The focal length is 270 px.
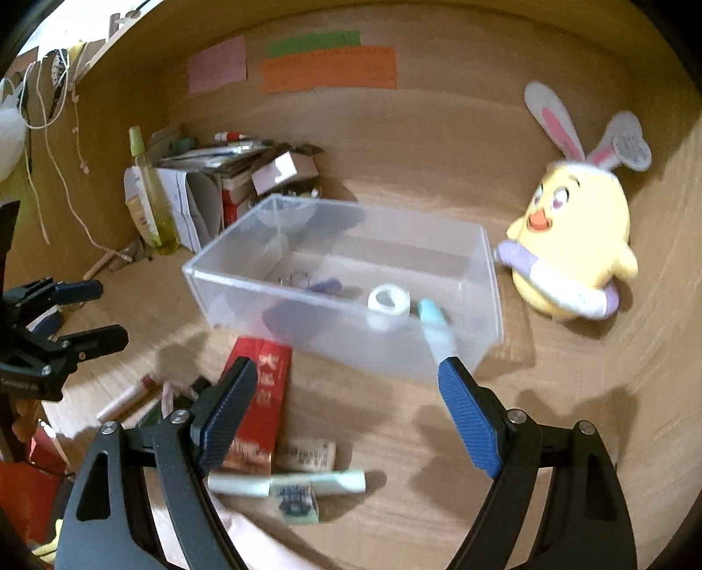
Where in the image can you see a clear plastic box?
(237, 307)

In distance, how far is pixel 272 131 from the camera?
370mm

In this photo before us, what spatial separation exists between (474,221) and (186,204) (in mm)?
404

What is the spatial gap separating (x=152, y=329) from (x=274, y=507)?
0.243 meters

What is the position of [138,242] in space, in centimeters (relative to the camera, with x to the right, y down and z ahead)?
(-39.2, -9.2, 39.7)

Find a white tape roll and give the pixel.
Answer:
(388, 302)

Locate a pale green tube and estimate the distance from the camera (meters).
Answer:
(285, 482), 0.133 meters

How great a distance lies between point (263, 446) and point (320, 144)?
0.386 meters

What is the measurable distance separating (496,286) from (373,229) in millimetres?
160

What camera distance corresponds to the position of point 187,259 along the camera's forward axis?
0.358 metres

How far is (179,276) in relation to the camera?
1.078 ft

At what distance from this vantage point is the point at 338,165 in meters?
0.376

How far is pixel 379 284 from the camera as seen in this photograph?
30.6 cm

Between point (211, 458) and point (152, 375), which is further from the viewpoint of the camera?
point (152, 375)

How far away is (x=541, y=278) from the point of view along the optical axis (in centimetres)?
19.7

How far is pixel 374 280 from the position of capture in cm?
31.2

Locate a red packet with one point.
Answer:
(259, 394)

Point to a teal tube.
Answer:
[432,316]

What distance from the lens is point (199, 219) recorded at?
1.080ft

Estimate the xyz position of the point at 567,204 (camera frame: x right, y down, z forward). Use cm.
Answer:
(21.0, -8.3, 18.3)

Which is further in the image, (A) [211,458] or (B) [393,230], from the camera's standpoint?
(B) [393,230]

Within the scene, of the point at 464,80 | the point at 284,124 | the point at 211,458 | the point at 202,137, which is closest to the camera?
the point at 211,458
